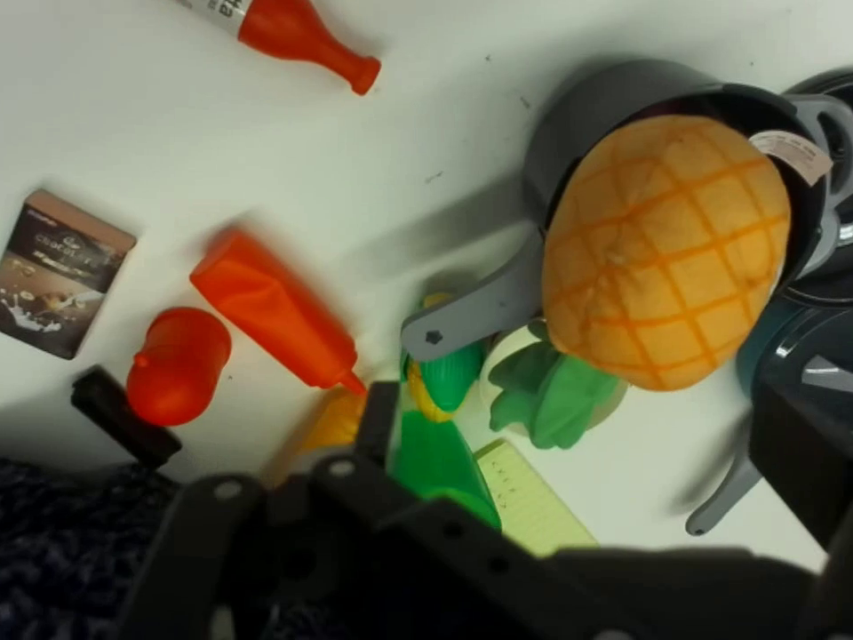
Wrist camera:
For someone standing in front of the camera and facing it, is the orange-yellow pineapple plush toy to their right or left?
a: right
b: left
b: left
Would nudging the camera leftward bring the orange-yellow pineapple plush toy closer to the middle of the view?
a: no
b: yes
a: no
